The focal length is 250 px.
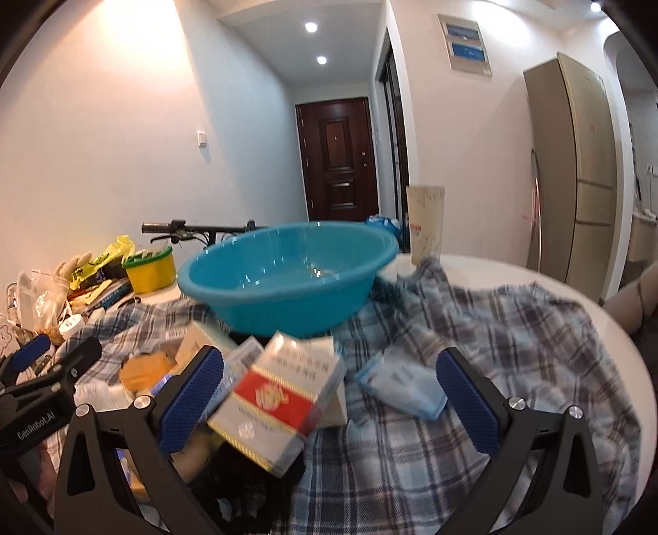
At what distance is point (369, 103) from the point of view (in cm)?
331.4

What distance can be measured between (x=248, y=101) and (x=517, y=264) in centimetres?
259.9

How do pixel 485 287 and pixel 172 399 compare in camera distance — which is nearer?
pixel 172 399

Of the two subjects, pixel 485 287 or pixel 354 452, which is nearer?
pixel 354 452

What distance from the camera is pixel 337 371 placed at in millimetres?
155

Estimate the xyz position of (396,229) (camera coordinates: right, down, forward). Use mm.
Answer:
(755, -492, 2669)

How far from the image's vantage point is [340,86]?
3208 millimetres

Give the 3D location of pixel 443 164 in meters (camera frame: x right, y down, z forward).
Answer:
(0.725, -0.690, 1.355)

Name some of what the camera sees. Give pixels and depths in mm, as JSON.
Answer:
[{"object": "plaid cloth", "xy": [494, 329], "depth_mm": 238}, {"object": "blue basin", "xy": [288, 276], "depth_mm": 505}, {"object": "red-and-white carton", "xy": [274, 405], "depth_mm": 137}]

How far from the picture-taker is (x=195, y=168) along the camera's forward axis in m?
1.18

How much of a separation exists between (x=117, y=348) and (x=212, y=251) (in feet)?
0.84

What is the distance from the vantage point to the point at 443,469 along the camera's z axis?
13.4 centimetres

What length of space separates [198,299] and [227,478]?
19.4 centimetres

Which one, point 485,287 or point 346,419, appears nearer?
point 346,419

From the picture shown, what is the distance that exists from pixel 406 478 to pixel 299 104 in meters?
4.40

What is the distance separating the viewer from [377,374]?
220mm

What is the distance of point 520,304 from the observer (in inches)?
11.29

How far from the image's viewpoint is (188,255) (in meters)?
1.13
